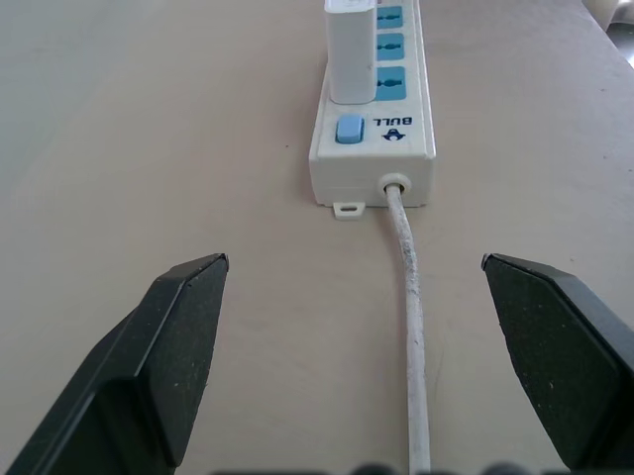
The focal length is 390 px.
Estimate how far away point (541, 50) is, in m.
0.273
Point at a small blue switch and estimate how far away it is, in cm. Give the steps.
Position in the image: (349, 130)
Opposite edges: (336, 129), (364, 129)
Apparent size = 364 − 336 = 28 px
True size ≈ 1.3 cm
Distance = focal length × true size / apparent size = 390 × 1.3 / 28 = 18.1 cm
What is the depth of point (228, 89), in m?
0.297
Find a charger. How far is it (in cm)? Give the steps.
Position in the image: (352, 50)
Opposite edges: (328, 52), (375, 52)
Apparent size = 375 − 328 = 47 px
True size ≈ 2.2 cm
Distance = focal length × true size / apparent size = 390 × 2.2 / 47 = 18.3 cm
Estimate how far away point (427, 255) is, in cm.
18.3
